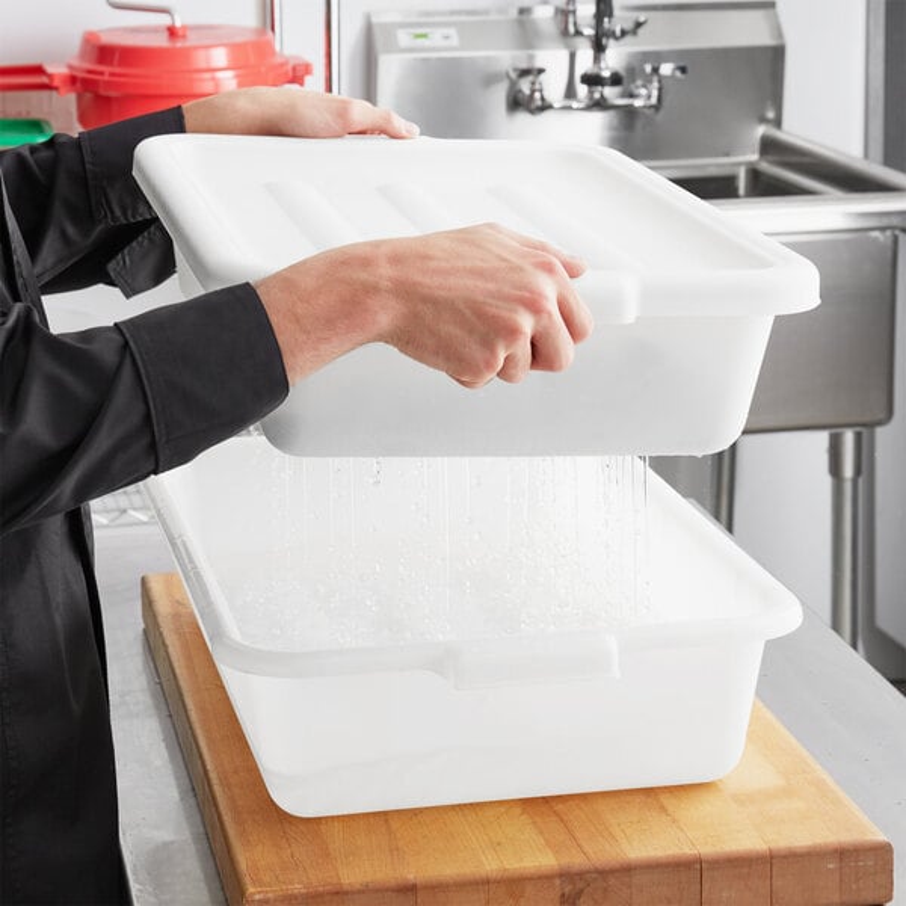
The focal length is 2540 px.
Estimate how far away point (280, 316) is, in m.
1.644
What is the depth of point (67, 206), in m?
2.170
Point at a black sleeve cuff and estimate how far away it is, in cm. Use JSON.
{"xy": [206, 369], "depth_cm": 167.1}
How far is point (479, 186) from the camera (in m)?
1.939
